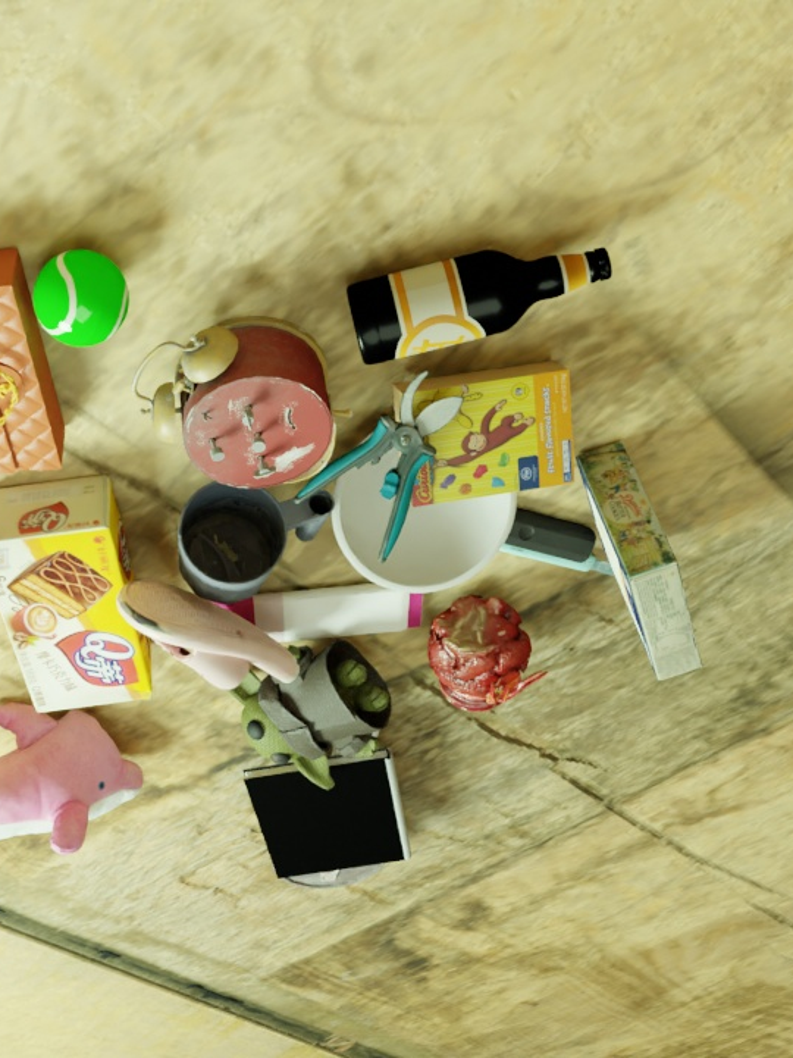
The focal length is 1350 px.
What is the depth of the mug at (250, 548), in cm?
107.8
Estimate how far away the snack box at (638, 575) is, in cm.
110.9
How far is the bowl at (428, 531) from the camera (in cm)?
108.8
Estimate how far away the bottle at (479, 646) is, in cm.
123.1
